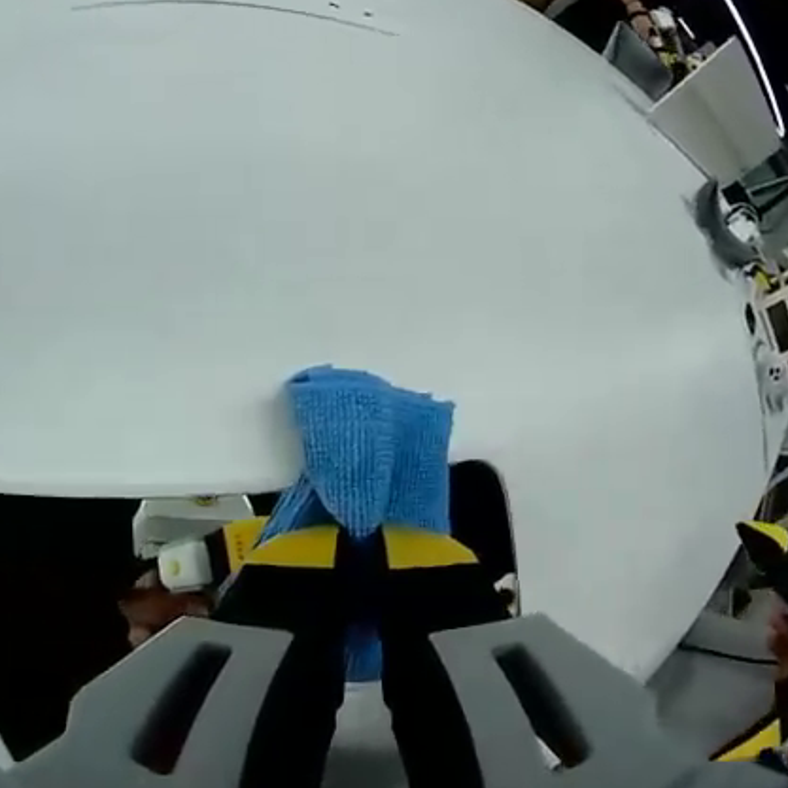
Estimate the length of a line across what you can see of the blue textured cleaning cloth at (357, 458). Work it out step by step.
Physical size ≈ 5.3 cm
Edge pixels: (355, 536), (360, 372)
Size in pixels = √((360 − 355)² + (536 − 372)²) = 164 px
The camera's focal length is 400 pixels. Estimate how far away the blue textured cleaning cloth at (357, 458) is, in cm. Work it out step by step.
Depth = focal length × physical size ÷ size in pixels = 400 × 5.3 ÷ 164 = 12.9 cm
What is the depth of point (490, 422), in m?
0.178
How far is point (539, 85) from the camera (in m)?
0.367
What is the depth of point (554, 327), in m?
0.216
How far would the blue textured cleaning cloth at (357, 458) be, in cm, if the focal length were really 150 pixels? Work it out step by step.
Depth = focal length × physical size ÷ size in pixels = 150 × 5.3 ÷ 164 = 4.8 cm
